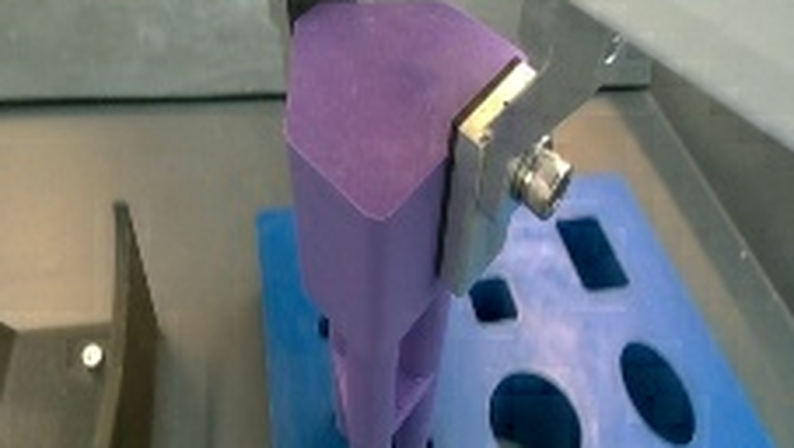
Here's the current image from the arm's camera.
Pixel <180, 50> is 24 millimetres above the table.
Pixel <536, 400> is 36 millimetres above the table.
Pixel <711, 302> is 0 millimetres above the table.
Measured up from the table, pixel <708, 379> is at 50 millimetres.
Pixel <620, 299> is 49 millimetres above the table.
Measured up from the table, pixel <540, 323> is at 49 millimetres.
